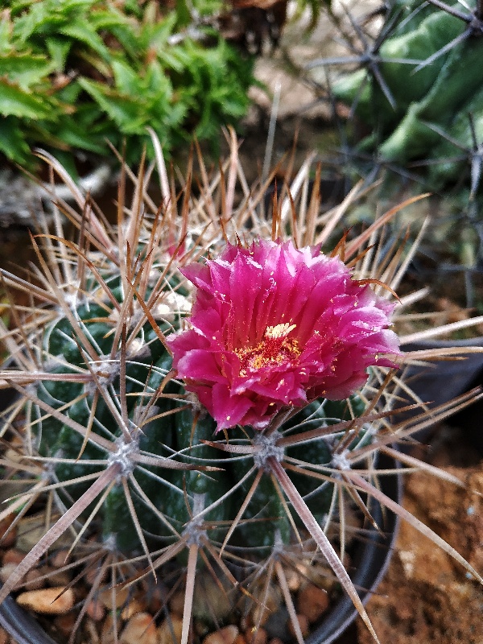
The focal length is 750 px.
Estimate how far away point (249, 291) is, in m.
0.170
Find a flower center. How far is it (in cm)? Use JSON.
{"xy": [270, 349], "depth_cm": 18.0}
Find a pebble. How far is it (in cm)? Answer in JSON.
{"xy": [47, 600], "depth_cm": 22.8}
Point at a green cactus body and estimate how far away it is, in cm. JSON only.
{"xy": [164, 440], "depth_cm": 20.1}
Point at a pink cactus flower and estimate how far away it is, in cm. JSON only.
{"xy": [278, 332], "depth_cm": 17.8}
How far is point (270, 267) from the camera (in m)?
0.174
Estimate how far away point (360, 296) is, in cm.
17.3
